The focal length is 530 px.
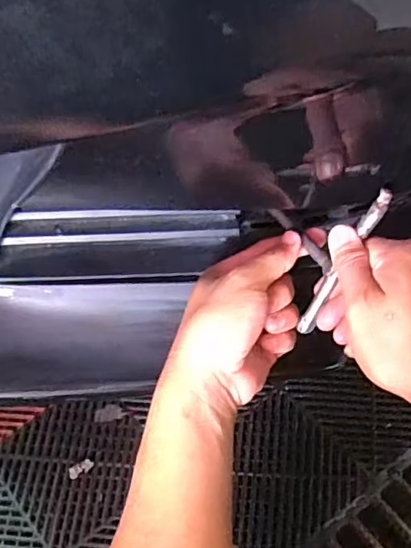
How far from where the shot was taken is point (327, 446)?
0.70 m

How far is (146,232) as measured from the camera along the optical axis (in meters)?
0.44

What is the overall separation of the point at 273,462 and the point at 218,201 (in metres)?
0.44

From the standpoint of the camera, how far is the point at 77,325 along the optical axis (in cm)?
43.6

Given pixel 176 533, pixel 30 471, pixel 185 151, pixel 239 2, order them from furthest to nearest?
pixel 30 471
pixel 239 2
pixel 185 151
pixel 176 533

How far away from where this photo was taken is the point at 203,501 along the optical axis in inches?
12.55

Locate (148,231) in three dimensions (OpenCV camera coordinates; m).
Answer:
(-0.043, -0.029, 0.442)

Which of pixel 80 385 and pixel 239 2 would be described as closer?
pixel 80 385

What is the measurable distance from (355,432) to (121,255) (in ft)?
1.46

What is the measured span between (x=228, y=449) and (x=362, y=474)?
418 mm

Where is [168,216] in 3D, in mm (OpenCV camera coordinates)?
(-27, -40, 437)

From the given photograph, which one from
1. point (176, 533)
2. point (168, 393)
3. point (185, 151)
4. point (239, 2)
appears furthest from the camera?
point (239, 2)

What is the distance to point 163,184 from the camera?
0.42m

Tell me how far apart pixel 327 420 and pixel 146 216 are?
0.44 meters

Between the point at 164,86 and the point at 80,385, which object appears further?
the point at 164,86

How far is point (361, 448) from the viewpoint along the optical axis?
2.279ft

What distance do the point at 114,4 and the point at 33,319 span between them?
0.27m

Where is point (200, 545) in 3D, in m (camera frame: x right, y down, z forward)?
(-0.005, 0.169, 0.305)

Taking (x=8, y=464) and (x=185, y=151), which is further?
(x=8, y=464)

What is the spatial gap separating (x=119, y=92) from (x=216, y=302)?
0.839 feet

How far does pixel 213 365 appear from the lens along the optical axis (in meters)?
0.35

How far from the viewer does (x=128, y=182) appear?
0.42 meters

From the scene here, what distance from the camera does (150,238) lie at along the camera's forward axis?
17.52 inches
